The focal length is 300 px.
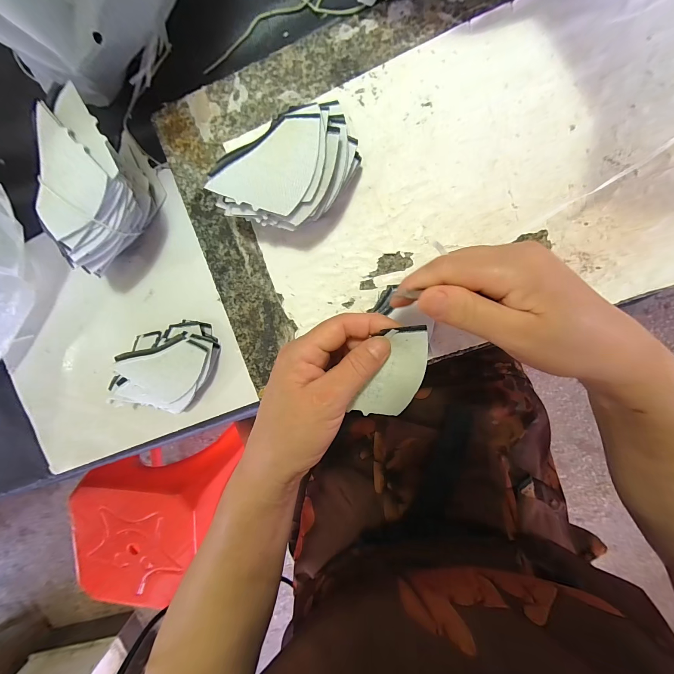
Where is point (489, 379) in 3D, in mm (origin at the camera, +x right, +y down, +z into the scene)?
(198, 55, 388)

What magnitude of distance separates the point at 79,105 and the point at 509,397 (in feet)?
1.659

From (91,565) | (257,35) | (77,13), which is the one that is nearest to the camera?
(77,13)

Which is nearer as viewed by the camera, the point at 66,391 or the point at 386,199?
the point at 386,199

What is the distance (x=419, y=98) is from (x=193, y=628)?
442mm

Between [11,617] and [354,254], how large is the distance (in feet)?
7.779

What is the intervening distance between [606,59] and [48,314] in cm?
58.2

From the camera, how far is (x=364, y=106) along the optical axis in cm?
25.2

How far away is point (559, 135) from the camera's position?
0.792 ft

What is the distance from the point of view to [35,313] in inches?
13.07

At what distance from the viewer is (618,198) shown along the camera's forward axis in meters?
0.245

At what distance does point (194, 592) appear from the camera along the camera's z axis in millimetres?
219

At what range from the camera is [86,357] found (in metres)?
0.346

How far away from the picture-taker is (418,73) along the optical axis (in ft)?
0.806

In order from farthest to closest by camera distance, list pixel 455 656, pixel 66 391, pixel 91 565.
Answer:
pixel 91 565
pixel 66 391
pixel 455 656

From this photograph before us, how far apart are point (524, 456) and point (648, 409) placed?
0.837ft

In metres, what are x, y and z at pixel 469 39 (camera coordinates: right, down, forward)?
(0.106, -0.238, 0.239)

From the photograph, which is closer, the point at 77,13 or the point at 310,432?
the point at 310,432

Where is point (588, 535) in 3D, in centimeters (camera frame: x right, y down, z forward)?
(27.5, 21.7, 32.6)

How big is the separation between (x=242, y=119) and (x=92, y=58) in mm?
107

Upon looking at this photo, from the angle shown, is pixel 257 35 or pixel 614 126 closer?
pixel 614 126

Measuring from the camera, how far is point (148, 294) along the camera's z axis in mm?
327

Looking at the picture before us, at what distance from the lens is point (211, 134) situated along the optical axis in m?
0.268
